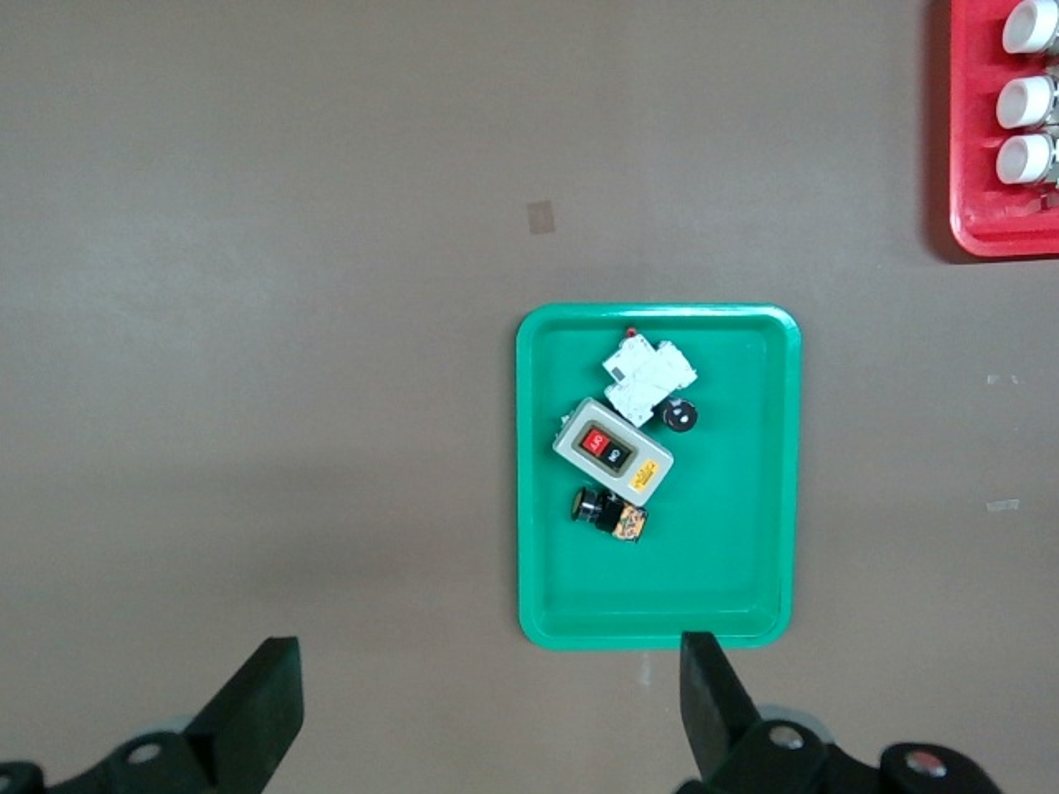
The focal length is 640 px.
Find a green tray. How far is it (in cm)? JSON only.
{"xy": [712, 563], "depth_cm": 63.1}
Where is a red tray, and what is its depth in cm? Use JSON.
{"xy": [998, 219], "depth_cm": 60.2}
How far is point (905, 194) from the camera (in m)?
0.60
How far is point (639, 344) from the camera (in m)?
0.58
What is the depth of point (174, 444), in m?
0.62
